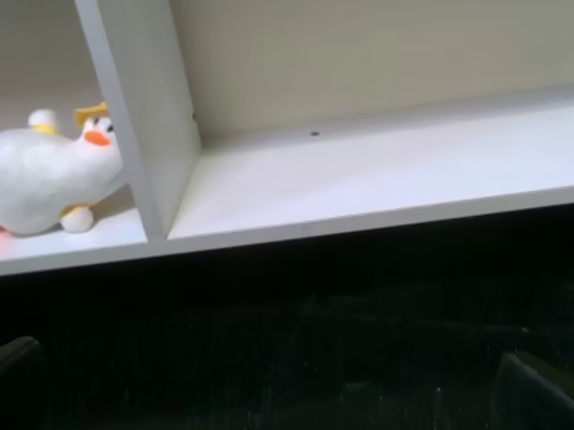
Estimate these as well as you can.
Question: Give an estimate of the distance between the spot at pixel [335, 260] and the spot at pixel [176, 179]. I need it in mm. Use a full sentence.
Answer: From the spot at pixel [335, 260] to the spot at pixel [176, 179] it is 155 mm.

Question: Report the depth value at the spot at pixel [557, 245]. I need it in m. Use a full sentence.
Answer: In this image, the depth of the spot at pixel [557, 245] is roughly 0.402 m.

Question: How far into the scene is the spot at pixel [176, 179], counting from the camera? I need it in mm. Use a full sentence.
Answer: The range from the camera to the spot at pixel [176, 179] is 363 mm.

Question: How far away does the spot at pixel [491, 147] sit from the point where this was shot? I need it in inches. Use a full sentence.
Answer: The spot at pixel [491, 147] lies at roughly 14.9 in from the camera.

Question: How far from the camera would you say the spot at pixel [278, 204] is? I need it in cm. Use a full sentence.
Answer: From the viewpoint of this photo, the spot at pixel [278, 204] is 34.0 cm away.

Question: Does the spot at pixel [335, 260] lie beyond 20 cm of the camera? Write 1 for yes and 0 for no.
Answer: 1

